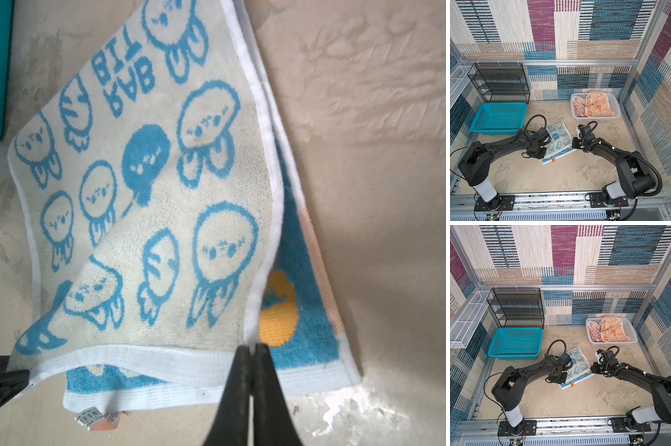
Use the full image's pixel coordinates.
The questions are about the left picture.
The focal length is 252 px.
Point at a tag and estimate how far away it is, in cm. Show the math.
Pixel: (92, 416)
Opposite edges: (77, 415), (118, 425)
Span in the image = √((118 - 77)² + (425 - 415)²) = 42 px
Physical span ≈ 3.1 cm
Distance from the camera = focal length × physical span / span in the image = 252 × 3.1 / 42 = 18.6 cm
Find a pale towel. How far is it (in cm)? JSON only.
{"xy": [149, 216], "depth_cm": 17.5}
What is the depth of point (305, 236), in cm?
13.2
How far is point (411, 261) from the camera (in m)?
0.11
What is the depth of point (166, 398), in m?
0.17
